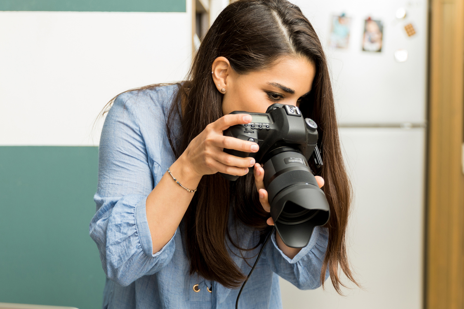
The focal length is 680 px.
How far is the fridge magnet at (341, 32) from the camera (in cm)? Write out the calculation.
Edges: (342, 13), (338, 48)
Physical size ~ 14.7 cm
Size in pixels = sqrt((342 - 338)**2 + (48 - 13)**2) = 35 px
Depth = focal length * physical size / size in pixels = 680 * 14.7 / 35 = 285.6 cm
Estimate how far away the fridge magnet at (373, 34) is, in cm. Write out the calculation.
Edges: (371, 17), (368, 51)
Physical size ~ 14.1 cm
Size in pixels = sqrt((371 - 368)**2 + (51 - 17)**2) = 34 px
Depth = focal length * physical size / size in pixels = 680 * 14.1 / 34 = 282.0 cm
